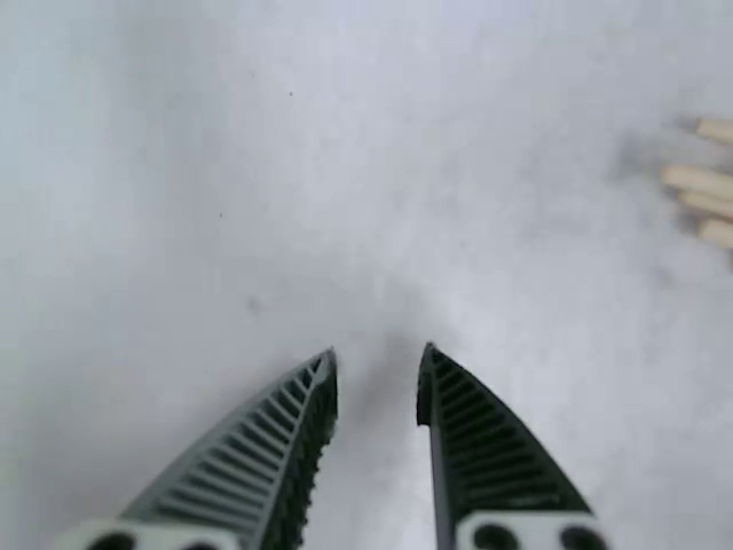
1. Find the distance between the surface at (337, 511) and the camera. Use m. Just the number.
0.155
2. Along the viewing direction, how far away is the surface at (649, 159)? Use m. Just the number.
0.137
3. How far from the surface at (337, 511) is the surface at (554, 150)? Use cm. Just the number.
12.2
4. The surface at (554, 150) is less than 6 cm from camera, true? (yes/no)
No.
